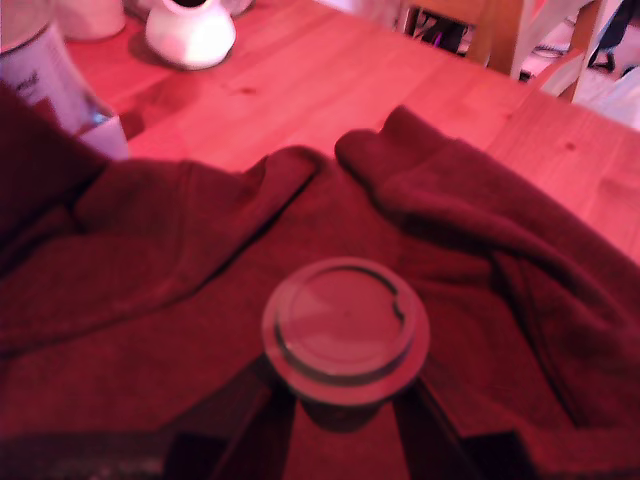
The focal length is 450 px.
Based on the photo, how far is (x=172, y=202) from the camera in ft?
0.898

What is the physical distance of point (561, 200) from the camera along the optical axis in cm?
36.0

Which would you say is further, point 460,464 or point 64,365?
point 64,365

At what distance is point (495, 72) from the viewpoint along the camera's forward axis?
473mm

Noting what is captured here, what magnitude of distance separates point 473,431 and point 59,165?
0.254 metres

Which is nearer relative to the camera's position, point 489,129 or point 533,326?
point 533,326

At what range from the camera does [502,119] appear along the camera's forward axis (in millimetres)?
423

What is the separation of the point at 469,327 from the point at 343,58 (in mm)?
317

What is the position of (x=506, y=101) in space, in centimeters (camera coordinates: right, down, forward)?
(17.9, -13.9, 44.1)

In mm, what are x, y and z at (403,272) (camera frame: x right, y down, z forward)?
(52, 19, 293)

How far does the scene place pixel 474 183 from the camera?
0.329 meters

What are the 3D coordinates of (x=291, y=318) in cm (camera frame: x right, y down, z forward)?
(-0.7, 1.6, 9.4)

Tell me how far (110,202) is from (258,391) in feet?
0.736

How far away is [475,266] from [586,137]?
0.218 metres

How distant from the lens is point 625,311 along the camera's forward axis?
0.278m

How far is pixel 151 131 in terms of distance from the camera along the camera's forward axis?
1.229 feet

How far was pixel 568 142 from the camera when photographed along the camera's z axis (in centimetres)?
40.8

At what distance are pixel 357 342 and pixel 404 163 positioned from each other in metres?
0.259

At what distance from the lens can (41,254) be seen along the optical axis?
0.268 metres

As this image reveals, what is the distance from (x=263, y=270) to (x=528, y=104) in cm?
32.1

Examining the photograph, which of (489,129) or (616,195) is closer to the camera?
(616,195)

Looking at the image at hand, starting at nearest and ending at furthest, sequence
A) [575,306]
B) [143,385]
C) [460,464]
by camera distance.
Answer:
[460,464], [143,385], [575,306]

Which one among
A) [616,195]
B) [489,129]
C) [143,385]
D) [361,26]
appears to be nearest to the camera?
[143,385]
